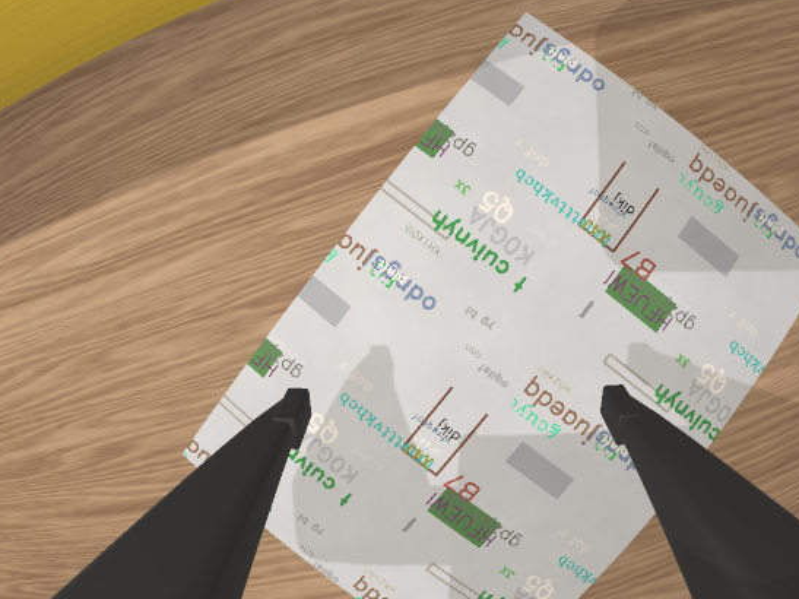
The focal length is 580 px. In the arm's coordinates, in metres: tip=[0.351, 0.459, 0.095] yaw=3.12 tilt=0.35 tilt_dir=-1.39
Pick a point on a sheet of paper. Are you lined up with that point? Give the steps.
Sheet of paper: at (517, 335)
Spot straight below the gripper: (467, 358)
Error right in the image: about 0.025 m
Error up in the image: about 0.012 m
Image right, in the arm's axes = (cos(yaw), sin(yaw)) = (cos(3.12), sin(3.12)) = (-1.000, 0.022)
Image up, in the arm's axes = (-sin(yaw), cos(yaw)) = (-0.022, -1.000)
Move = error right * image right + error up * image up = 0.025 * (-1.000, 0.022) + 0.012 * (-0.022, -1.000) = (-0.025, -0.011) m
Goal = tip + move = (0.351, 0.459) + (-0.025, -0.011) = (0.326, 0.448) m
Length of the move = sqrt((-0.025)^2 + (-0.011)^2) = 0.027 m
Lined up (within 0.02 m)? 0.027 >= 0.02, so no
